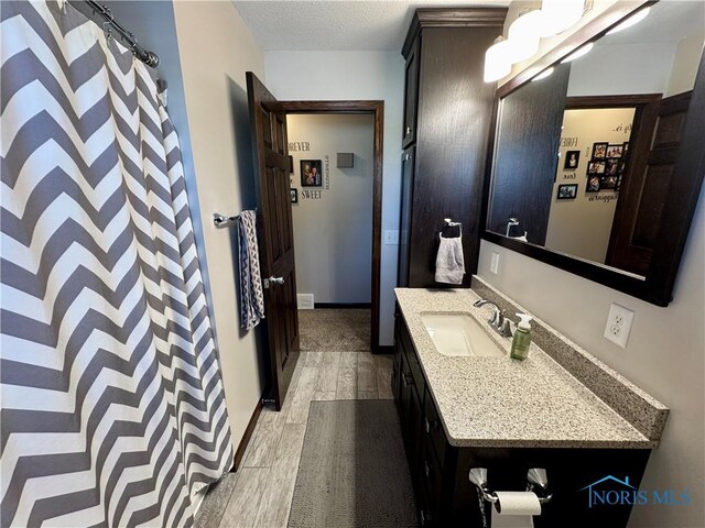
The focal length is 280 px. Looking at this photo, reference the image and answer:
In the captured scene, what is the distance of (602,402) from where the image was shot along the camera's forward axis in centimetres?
87

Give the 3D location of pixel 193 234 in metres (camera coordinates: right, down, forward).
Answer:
(-0.66, -0.12, 1.16)

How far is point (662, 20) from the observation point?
76 centimetres

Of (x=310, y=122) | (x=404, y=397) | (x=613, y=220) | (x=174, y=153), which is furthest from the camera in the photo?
(x=310, y=122)

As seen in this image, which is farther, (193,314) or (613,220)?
(193,314)

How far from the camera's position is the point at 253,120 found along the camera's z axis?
1479 mm

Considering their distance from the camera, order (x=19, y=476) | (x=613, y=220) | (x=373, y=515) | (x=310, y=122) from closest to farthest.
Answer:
1. (x=19, y=476)
2. (x=613, y=220)
3. (x=373, y=515)
4. (x=310, y=122)

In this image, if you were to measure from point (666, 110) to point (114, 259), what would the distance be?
1581 millimetres

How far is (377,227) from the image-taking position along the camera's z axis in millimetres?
2264

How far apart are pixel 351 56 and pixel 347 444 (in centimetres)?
264

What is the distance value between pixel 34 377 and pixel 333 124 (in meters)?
3.07

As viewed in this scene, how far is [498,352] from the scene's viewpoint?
1205mm

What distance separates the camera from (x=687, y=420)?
0.67 meters

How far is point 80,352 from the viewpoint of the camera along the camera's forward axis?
0.73 meters

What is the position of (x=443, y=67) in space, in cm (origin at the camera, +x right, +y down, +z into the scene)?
(52, -112, 160)

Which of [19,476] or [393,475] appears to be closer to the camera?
[19,476]

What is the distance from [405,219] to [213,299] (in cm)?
133

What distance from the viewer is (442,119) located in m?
1.66

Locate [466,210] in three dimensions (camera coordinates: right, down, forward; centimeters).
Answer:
(72, -34, 176)

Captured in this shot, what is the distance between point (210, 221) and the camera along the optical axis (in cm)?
130

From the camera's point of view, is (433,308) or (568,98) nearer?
(568,98)

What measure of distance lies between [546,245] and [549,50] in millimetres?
841

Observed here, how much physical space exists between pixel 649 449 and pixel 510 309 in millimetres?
697
